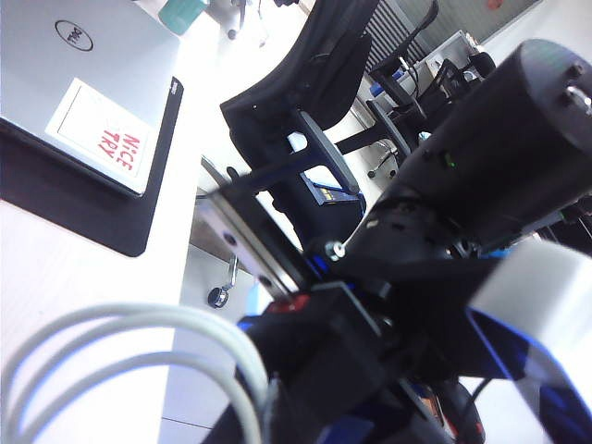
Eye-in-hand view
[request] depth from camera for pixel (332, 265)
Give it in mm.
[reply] 160 mm
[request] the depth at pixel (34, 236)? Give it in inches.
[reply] 13.0 in
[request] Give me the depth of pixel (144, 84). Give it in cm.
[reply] 50.1 cm
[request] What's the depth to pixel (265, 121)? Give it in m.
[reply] 1.303 m
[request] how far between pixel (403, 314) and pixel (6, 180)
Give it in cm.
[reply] 33.5 cm
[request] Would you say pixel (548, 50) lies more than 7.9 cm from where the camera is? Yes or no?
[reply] yes
